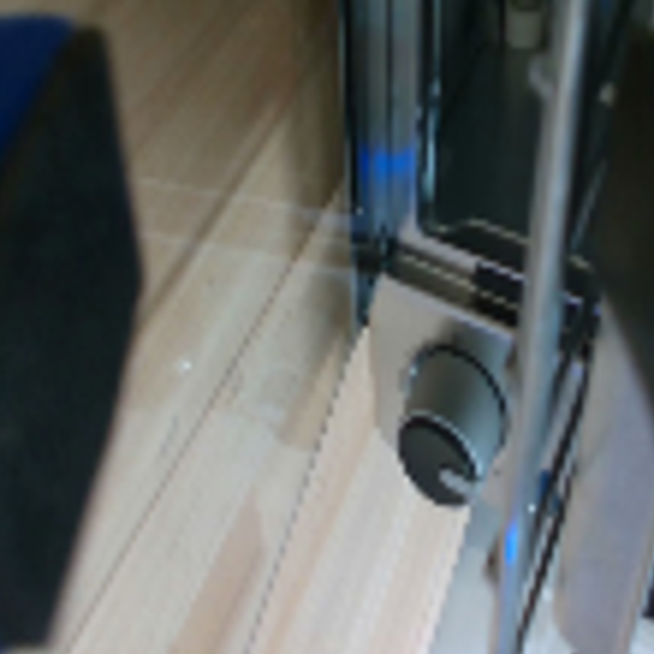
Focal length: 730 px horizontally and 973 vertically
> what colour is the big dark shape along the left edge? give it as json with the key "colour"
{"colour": "black"}
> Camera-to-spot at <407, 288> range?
The camera is 0.258 metres from the spot at <407, 288>.
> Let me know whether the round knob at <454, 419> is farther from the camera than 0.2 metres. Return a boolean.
True
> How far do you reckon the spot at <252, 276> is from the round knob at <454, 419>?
About 0.082 metres.
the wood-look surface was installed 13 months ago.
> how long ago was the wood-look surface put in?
13 months ago
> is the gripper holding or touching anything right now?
it doesn't clearly seem to be holding anything, though it's hard to tell if it's touching the metal bar on the right.
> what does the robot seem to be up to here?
it seems to be working at some metal-framed appliance, maybe to open it or turn its control, but the exact task isn't clear.
